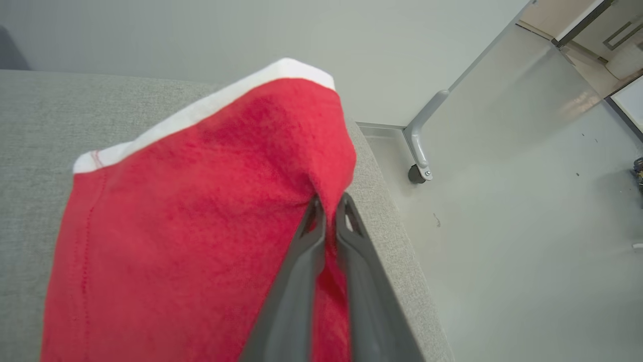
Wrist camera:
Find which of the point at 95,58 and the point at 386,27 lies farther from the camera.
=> point at 386,27
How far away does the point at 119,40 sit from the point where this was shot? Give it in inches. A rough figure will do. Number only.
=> 17
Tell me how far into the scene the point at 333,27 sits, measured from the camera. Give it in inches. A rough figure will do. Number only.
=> 20
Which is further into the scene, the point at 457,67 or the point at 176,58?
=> point at 457,67
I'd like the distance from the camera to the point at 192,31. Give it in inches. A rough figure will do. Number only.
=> 17
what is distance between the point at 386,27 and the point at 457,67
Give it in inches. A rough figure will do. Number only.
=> 11
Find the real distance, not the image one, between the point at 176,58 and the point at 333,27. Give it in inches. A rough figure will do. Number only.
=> 13
